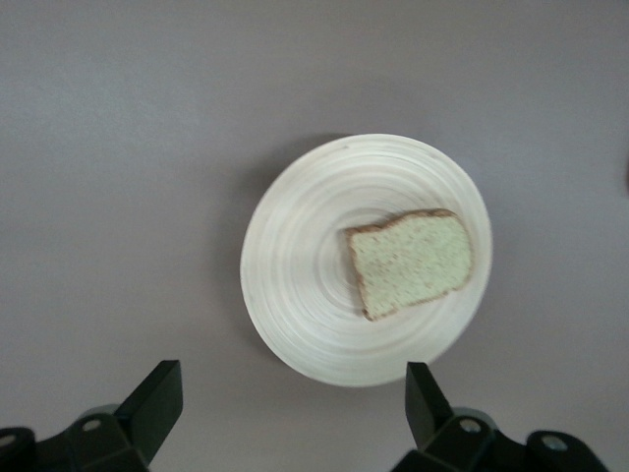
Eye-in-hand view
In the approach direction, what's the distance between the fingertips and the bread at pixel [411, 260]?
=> 29.5 centimetres.
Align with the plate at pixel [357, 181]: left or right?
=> The answer is right.
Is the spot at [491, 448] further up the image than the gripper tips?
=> No.
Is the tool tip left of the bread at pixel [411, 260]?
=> Yes.
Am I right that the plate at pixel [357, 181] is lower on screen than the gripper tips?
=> No.
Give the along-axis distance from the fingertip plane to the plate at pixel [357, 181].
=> Around 28.0 centimetres forward.
